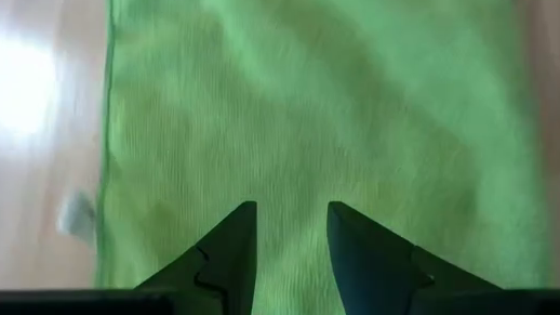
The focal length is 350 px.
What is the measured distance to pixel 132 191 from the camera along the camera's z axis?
17.8 centimetres

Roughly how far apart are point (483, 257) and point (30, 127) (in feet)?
0.805

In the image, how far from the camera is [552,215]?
130 mm

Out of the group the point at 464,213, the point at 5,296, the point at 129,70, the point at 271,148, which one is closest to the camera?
the point at 5,296

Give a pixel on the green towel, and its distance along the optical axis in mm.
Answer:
(317, 101), 161 mm

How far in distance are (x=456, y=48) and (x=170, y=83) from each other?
13.7 centimetres

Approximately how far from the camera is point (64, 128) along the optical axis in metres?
0.198

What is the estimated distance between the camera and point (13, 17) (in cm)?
22.7

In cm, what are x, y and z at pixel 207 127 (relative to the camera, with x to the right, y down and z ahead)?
(-3.7, -1.5, 17.4)

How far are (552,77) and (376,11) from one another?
0.245 feet

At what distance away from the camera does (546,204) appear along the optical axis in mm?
131

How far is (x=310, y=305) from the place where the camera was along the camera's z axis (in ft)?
0.479

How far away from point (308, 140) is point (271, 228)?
0.043m

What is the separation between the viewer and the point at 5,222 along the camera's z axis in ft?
0.645

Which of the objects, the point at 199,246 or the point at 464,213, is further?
the point at 464,213

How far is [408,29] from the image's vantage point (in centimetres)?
15.6

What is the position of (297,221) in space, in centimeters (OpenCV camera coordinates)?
(0.8, 2.8, 15.4)

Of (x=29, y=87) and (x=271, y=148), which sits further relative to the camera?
(x=29, y=87)
